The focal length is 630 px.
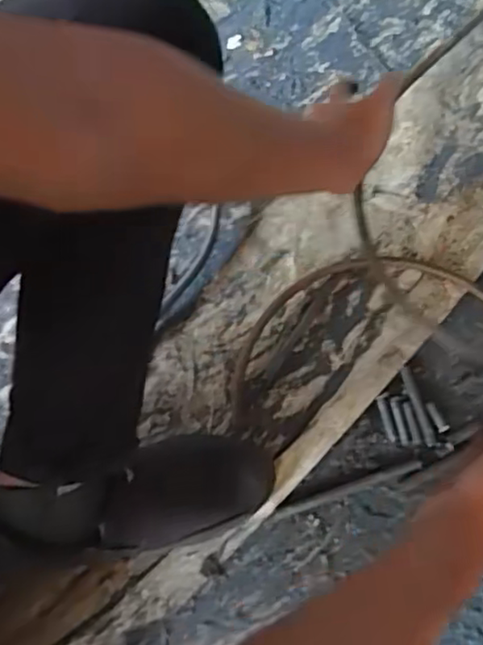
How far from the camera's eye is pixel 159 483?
645mm

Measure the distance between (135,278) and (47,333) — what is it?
0.080m

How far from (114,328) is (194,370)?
206 mm

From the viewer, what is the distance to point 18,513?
22.70 inches

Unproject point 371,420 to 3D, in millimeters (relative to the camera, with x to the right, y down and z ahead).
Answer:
(143, 102, 685)

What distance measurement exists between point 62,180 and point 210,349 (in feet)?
1.485

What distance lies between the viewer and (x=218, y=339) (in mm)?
740

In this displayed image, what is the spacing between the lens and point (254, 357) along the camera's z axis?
72.7 cm

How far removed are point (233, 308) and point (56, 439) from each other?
10.49 inches

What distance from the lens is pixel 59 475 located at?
560mm

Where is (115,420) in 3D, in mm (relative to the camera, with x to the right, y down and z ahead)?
(-98, 75, 554)

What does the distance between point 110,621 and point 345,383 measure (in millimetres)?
306

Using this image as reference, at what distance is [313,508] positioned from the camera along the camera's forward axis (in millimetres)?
657

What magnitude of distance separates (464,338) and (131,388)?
37.7cm

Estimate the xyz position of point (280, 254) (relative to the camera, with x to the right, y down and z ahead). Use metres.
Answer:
(0.050, -0.087, 0.771)

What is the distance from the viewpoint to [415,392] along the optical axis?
0.682 metres

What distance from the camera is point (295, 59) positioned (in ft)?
2.885

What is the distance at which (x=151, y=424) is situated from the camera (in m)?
0.713
